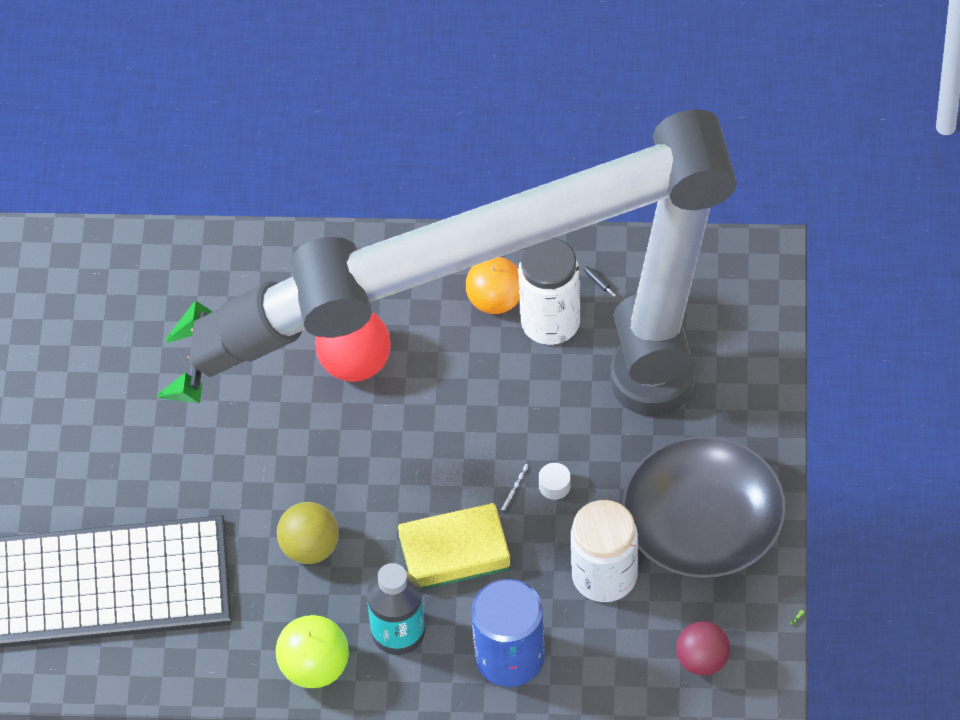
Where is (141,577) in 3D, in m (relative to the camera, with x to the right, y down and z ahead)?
(-0.363, 0.233, 4.359)

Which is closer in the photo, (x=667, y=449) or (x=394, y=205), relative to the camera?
(x=667, y=449)

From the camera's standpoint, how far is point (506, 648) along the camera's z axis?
421.5cm

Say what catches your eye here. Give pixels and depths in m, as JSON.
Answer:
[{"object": "plug", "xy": [598, 280], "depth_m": 4.548}, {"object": "ball", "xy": [703, 648], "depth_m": 4.249}]

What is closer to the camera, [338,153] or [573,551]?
[573,551]

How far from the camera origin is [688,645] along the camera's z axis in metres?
4.255

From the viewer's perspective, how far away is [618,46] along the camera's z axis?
5833 millimetres

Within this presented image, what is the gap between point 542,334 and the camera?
449.4cm

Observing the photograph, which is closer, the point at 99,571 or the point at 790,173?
the point at 99,571

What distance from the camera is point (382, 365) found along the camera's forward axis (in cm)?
447.1

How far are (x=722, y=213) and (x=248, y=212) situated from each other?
66.4 cm

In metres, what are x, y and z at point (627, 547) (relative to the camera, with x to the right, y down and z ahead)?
(0.155, 0.197, 4.263)

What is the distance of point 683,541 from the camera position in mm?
4374

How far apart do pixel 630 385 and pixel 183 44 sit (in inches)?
63.44

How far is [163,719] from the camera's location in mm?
4293

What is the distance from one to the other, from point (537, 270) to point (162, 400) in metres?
0.444

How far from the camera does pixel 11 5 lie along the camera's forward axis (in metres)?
5.910

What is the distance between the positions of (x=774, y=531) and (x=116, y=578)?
70.7 centimetres
